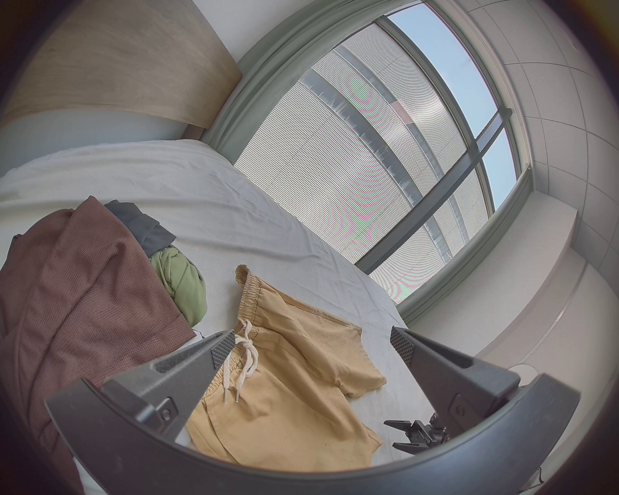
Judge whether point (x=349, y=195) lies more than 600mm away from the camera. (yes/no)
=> Yes.
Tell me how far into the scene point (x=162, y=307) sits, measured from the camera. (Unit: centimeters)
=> 16.1cm.
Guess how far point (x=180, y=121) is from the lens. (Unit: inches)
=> 20.9in.
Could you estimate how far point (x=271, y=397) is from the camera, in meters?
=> 0.204m.
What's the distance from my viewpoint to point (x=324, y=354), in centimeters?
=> 27.6cm.
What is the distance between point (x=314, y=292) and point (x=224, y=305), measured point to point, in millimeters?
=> 324mm.
